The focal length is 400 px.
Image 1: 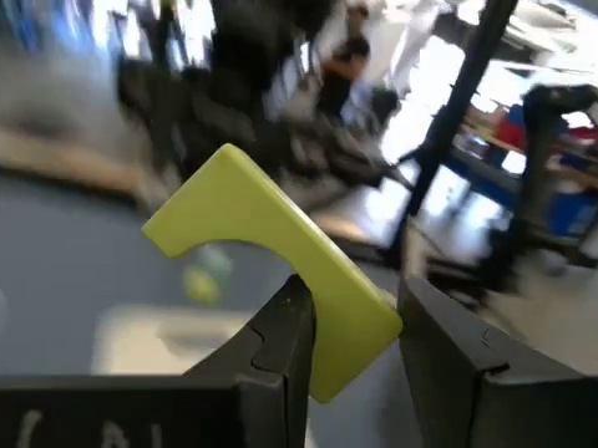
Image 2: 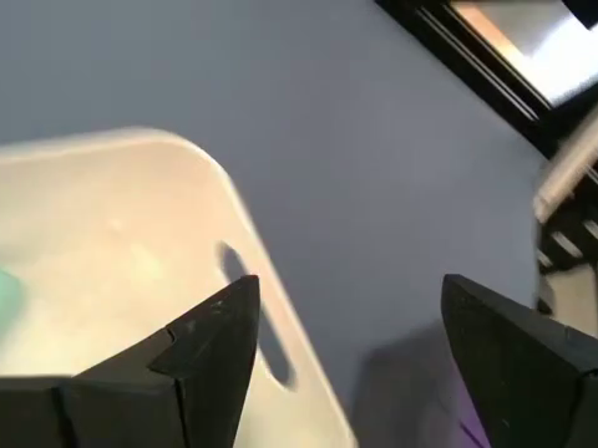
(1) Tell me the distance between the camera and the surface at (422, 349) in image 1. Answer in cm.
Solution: 7.8
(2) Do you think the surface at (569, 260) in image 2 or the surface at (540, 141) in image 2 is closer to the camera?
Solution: surface at (540, 141) in image 2
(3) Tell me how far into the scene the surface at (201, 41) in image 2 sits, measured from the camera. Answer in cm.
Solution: 26.9
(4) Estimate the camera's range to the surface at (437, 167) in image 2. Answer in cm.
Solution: 34.5
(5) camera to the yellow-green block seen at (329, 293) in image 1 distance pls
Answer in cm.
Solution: 9.8
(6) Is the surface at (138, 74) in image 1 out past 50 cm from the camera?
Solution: No.
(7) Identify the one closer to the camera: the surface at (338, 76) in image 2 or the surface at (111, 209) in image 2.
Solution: surface at (111, 209) in image 2
